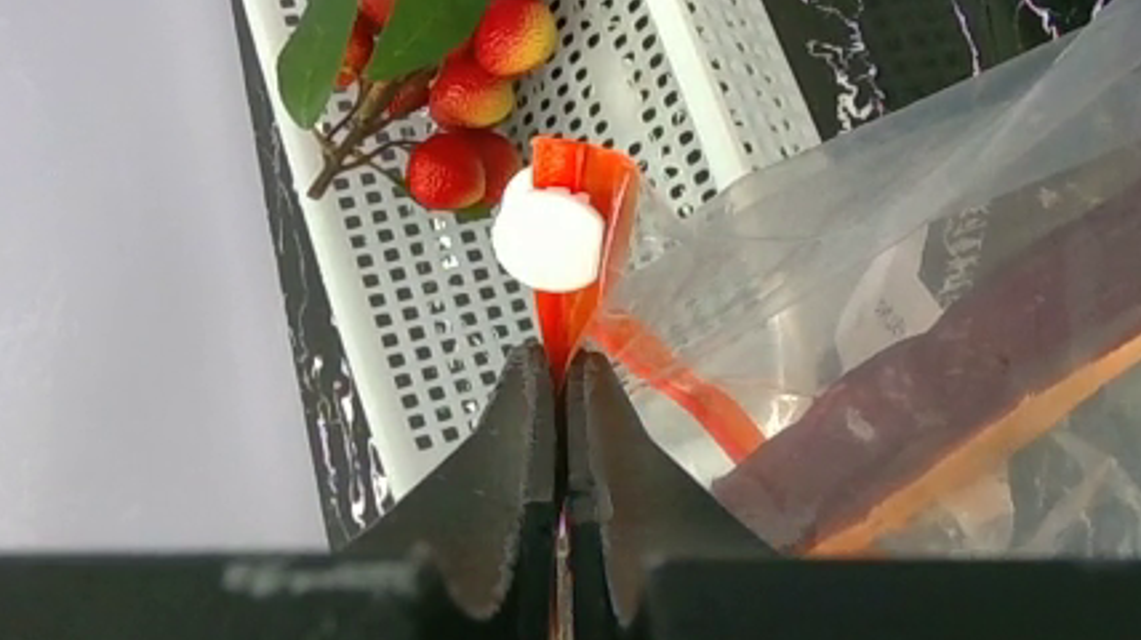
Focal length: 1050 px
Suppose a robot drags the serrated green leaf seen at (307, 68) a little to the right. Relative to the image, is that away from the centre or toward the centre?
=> toward the centre
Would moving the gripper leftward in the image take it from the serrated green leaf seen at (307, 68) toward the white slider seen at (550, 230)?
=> no
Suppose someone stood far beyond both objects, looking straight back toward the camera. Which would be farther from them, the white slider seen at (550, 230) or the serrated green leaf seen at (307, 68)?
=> the white slider
